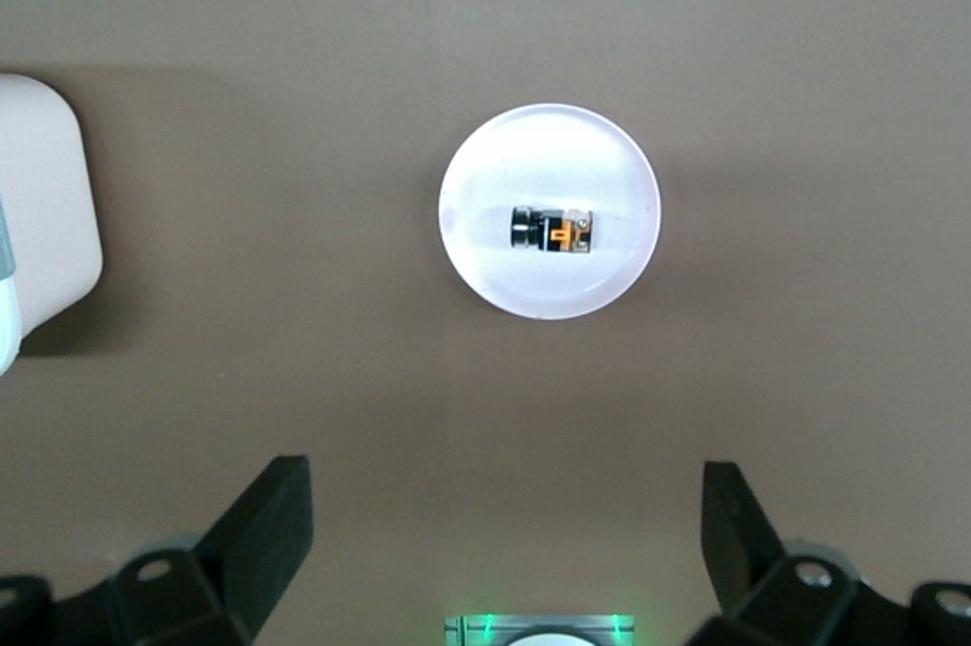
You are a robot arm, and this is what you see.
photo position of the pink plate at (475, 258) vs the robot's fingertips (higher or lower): higher
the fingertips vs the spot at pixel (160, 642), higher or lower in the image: higher
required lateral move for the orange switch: right
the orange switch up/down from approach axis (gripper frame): 1.8 cm up
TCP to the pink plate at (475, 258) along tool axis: 42.2 cm
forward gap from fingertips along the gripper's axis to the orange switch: 38.7 cm
